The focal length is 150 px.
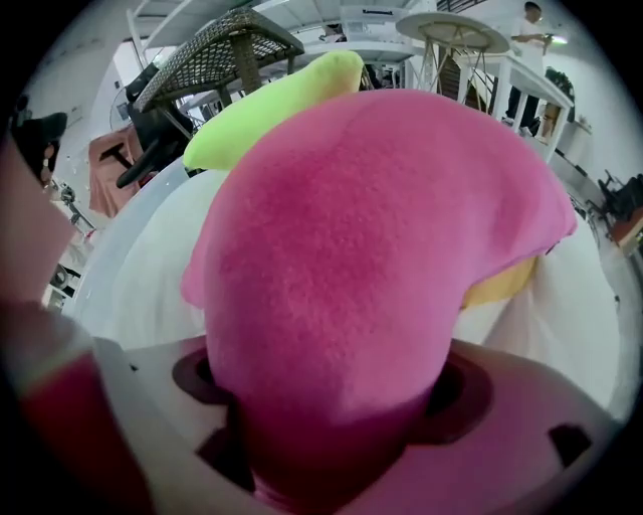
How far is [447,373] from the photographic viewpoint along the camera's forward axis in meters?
0.061
